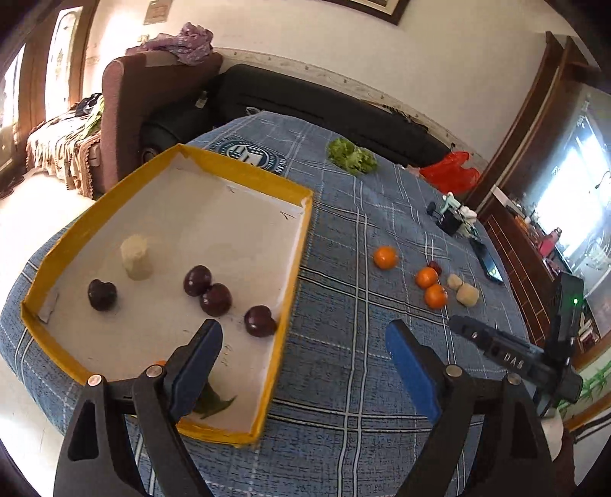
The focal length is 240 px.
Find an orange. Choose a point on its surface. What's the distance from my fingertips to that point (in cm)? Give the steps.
Where the fingertips would meet: pixel (304, 318), depth ~ 13.1 cm
Orange: pixel (385, 257), depth ~ 31.8 cm
Ahead = object depth - fingertip depth = 31.8 - 13.1 = 18.7 cm
Right of the fingertips ~ 11.4 cm
Down from the fingertips ~ -3.4 cm
Total distance = sqrt(ahead**2 + right**2 + down**2) = sqrt(18.7**2 + 11.4**2 + (-3.4)**2) = 22.2 cm
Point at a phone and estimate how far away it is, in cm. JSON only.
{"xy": [480, 249], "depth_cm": 50.9}
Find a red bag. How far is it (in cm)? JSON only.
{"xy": [448, 176], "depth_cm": 109.2}
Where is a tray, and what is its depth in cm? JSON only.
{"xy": [210, 209], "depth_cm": 28.4}
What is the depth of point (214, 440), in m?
0.101
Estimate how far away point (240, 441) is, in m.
0.106
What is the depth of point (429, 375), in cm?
6.8
